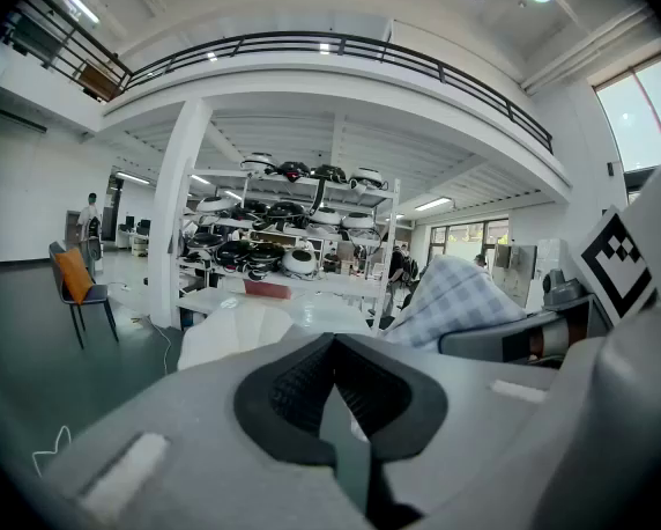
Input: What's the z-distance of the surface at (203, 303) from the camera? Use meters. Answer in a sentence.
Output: Looking through the camera, the surface at (203, 303) is about 1.475 meters away.
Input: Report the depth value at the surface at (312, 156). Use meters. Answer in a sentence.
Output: The range from the camera to the surface at (312, 156) is 2.710 meters.
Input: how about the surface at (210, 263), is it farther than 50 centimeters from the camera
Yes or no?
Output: yes
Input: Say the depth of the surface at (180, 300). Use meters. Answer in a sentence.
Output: The range from the camera to the surface at (180, 300) is 1.404 meters.
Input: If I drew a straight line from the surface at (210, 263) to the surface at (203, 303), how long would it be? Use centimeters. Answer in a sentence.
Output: The straight-line distance between the surface at (210, 263) and the surface at (203, 303) is 47.1 centimeters.
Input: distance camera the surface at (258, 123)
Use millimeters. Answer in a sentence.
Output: The z-distance from the camera to the surface at (258, 123) is 1825 millimeters.
